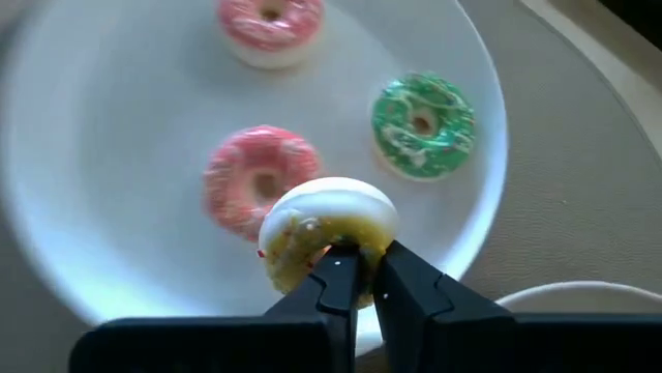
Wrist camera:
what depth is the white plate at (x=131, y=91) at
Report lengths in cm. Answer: 13.6 cm
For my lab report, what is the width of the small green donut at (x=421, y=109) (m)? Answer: 0.041 m
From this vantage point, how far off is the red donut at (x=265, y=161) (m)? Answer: 0.118 m
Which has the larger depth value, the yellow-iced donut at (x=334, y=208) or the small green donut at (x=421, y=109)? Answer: The small green donut
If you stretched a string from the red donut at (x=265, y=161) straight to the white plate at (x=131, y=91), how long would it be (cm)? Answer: 6.8 cm
